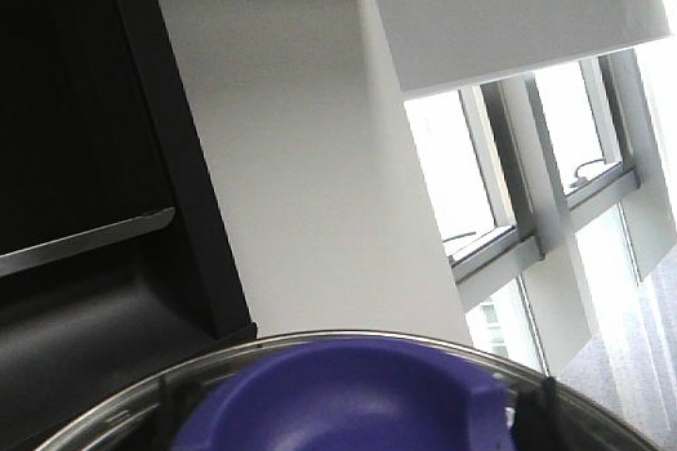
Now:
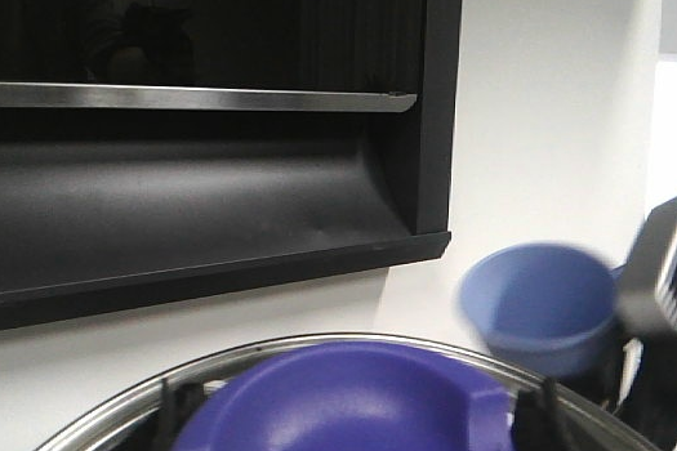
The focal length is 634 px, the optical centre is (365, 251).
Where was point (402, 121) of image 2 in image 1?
[169, 235]
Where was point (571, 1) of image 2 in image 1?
[305, 75]
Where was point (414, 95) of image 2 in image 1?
[171, 209]
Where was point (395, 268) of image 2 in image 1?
hidden
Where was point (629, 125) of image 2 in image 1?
[397, 165]
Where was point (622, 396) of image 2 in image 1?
hidden
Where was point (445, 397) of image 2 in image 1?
moved
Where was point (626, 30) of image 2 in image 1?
[364, 86]
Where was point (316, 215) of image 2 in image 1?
[107, 357]
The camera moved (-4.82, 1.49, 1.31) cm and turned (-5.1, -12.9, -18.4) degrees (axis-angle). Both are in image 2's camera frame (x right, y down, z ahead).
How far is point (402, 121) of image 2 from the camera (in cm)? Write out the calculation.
Match in image 1: (169, 235)
Lens distortion: small
Corrected for the turn = (169, 235) rotated by (5.1, 12.9, 18.4) degrees = (337, 144)
Shift in x = 337 - 402 = -65 px
Pixels from centre = 337 - 365 = -28 px
Depth = (focal length · move right - pixels from centre · move ahead) / shift = (634 · (-4.82) - (-28) · 1.31) / (-65) = (-3055.88 - (-36.68)) / (-65) = -3019.2 / (-65) = 46.4 cm
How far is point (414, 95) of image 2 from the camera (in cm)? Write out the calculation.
Match in image 1: (171, 209)
Lens distortion: small
Corrected for the turn = (171, 209) rotated by (5.1, 12.9, 18.4) degrees = (347, 120)
Shift in x = 347 - 414 = -67 px
Pixels from centre = 347 - 365 = -18 px
Depth = (focal length · move right - pixels from centre · move ahead) / shift = (634 · (-4.82) - (-18) · 1.31) / (-67) = (-3055.88 - (-23.58)) / (-67) = -3032.3 / (-67) = 45.3 cm
